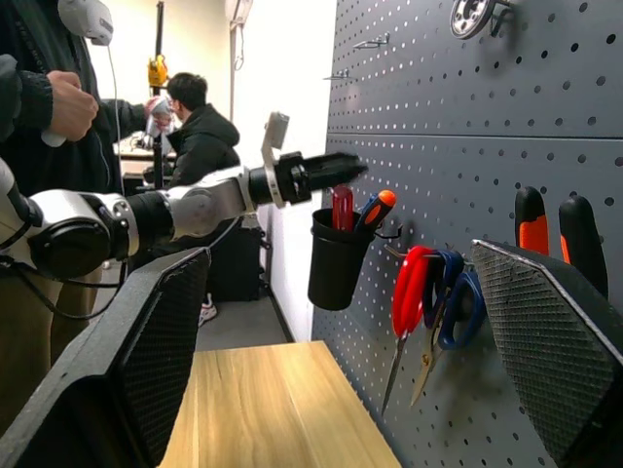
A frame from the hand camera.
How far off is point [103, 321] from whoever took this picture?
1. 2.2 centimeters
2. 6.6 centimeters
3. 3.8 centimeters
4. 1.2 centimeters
2.
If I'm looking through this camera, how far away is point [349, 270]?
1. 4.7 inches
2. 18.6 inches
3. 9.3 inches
2.
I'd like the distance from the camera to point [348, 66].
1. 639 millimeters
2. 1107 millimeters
1.
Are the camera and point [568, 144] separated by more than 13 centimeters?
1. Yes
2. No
1.
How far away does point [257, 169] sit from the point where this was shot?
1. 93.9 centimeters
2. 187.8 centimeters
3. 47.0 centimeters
3.
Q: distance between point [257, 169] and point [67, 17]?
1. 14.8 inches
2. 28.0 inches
2.
